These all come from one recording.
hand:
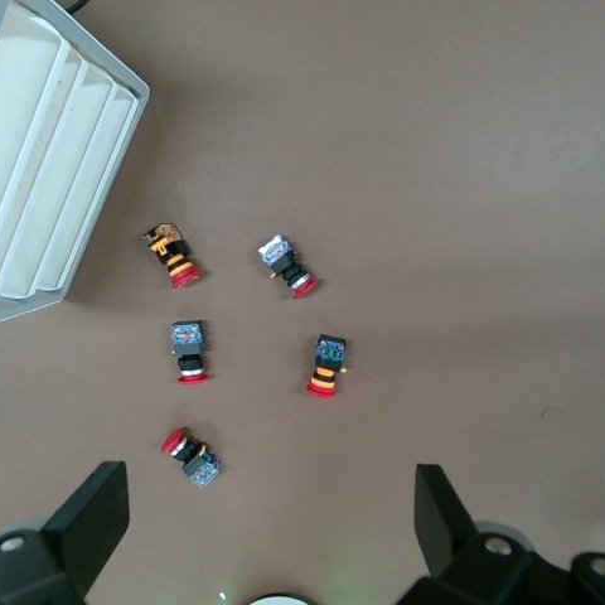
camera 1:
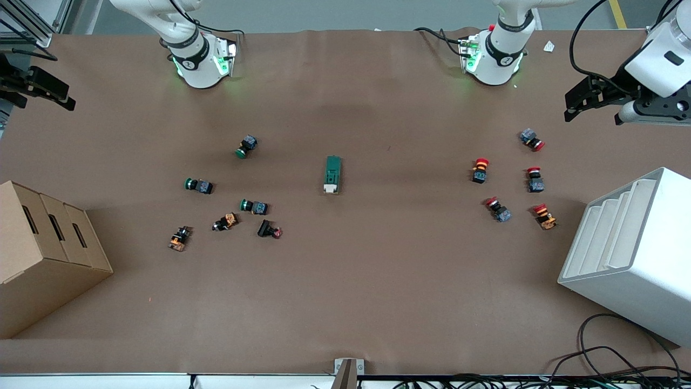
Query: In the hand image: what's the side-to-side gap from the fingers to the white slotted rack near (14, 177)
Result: Left: 232 millimeters.
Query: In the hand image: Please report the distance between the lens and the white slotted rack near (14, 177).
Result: 408 millimeters.
